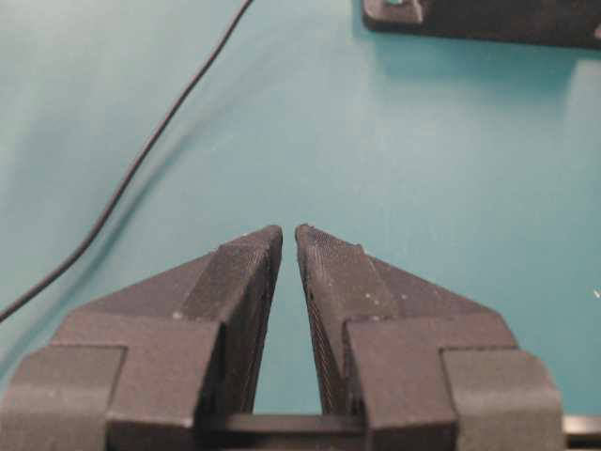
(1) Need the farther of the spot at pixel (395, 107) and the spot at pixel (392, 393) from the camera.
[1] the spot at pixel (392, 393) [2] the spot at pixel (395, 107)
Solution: [2] the spot at pixel (395, 107)
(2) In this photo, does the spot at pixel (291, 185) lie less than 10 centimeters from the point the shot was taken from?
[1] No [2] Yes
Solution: [1] No
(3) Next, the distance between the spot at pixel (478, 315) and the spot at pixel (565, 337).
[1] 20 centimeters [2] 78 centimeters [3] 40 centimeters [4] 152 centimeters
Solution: [1] 20 centimeters
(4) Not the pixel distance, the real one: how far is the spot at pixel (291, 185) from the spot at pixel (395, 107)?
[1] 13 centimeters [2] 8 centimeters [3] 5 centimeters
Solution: [2] 8 centimeters
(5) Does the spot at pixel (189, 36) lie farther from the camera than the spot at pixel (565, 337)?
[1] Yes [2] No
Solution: [1] Yes
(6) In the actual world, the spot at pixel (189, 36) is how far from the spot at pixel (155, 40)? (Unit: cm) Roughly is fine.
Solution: 2 centimeters
